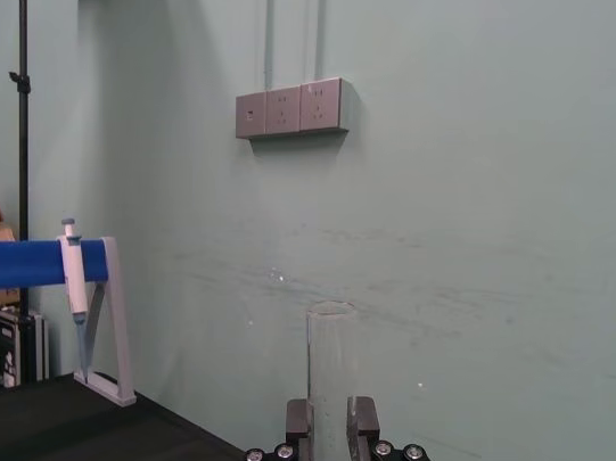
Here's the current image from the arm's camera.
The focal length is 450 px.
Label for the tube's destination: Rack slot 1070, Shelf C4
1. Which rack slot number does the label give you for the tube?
Slot 1070.
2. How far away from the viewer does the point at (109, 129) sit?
It's roughly 136.2 cm from the lens.
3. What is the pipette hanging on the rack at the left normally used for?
It is used to draw up and dispense small, measured volumes of liquid.
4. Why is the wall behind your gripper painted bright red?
It isn't red; it's pale blue-green.
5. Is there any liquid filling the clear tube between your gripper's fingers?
No, it looks empty.
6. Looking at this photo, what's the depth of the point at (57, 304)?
163.1 cm, roughly.
